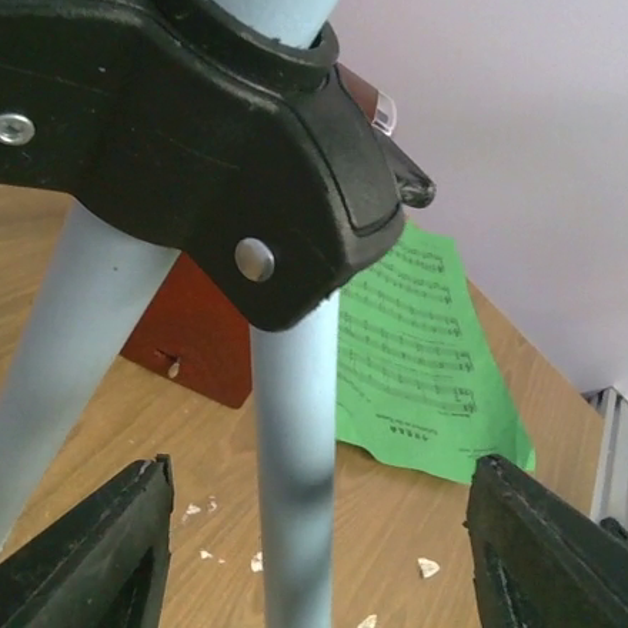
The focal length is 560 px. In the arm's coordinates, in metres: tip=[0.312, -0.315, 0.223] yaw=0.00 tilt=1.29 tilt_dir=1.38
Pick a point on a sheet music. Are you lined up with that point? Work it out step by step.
Sheet music: pixel (426, 403)
Going straight down, the gripper lands at: (308, 499)
Gap right in the image ≈ 0.230 m
Gap up in the image ≈ 0.212 m
Image right, in the arm's axes = (cos(yaw), sin(yaw)) = (cos(0.00), sin(0.00)) = (1.000, 0.000)
Image up, in the arm's axes = (-sin(yaw), cos(yaw)) = (0.000, 1.000)
Move = gap right × image right + gap up × image up = 0.230 × (1.000, 0.000) + 0.212 × (0.000, 1.000) = (0.230, 0.212) m
Goal = tip + move = (0.312, -0.315) + (0.230, 0.212) = (0.542, -0.103) m
Distance to move = √(0.230² + 0.212²) = 0.313 m
Lined up (within 0.02 m)? 0.313 ≥ 0.02, so no
